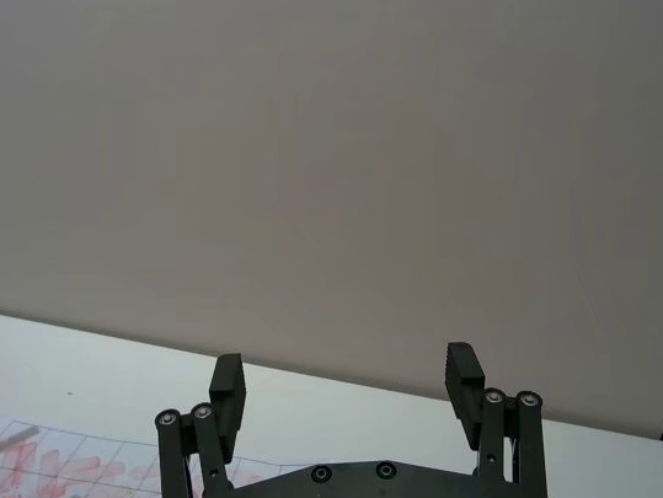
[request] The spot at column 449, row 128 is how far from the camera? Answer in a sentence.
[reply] The camera is separated from the spot at column 449, row 128 by 13.3 in.
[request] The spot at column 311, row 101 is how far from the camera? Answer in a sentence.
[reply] The camera is separated from the spot at column 311, row 101 by 14.2 in.
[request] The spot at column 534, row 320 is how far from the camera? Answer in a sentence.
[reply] The camera is separated from the spot at column 534, row 320 by 14.8 in.
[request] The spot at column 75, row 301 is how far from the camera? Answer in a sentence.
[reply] The camera is separated from the spot at column 75, row 301 by 20.6 in.
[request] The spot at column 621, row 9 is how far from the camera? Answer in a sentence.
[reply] The camera is separated from the spot at column 621, row 9 by 11.0 in.
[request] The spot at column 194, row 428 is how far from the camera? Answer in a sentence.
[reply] The camera is separated from the spot at column 194, row 428 by 5.4 in.
